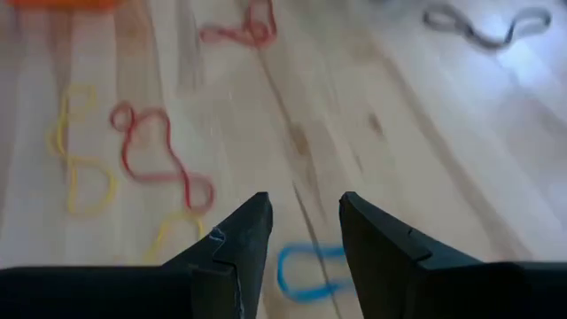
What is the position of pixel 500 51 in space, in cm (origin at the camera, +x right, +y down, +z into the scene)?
(21.3, -10.3, 27.9)

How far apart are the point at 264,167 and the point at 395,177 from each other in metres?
0.103

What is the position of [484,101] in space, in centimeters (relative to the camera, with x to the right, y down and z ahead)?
(17.9, -5.0, 25.4)

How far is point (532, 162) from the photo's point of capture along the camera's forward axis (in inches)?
8.91

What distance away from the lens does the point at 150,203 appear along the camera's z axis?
0.221 metres

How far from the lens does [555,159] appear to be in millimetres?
227

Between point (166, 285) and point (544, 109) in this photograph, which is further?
point (544, 109)

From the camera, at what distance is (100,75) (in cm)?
28.1

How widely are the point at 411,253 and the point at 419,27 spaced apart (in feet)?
0.997

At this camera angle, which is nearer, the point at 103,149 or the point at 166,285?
the point at 166,285

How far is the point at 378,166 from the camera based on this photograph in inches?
9.03

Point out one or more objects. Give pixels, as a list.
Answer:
- small blue band (306, 268)

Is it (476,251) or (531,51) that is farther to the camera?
(531,51)

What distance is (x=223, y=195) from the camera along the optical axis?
0.222m

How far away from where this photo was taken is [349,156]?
0.234 m

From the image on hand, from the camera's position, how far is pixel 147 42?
0.985ft

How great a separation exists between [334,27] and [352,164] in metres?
0.159

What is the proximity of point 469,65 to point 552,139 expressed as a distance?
0.094 meters
